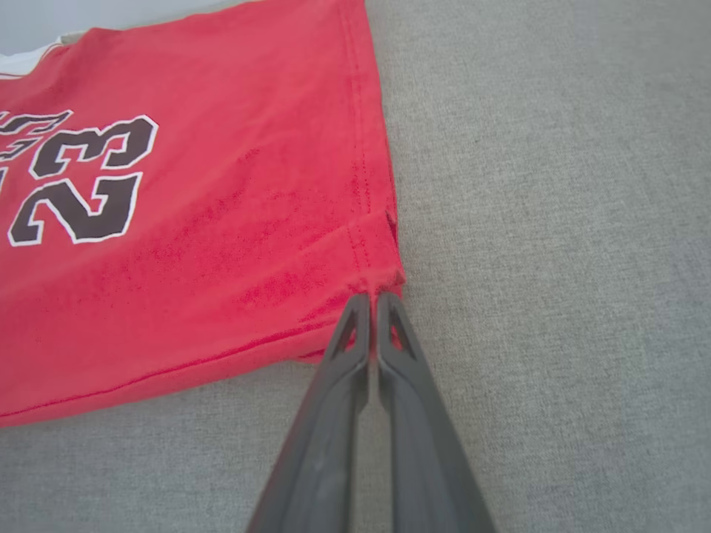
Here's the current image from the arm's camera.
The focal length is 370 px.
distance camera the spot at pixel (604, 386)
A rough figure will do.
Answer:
approximately 131 mm
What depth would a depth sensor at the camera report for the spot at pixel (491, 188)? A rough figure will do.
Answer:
approximately 180 mm
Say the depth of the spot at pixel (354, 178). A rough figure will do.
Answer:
approximately 198 mm
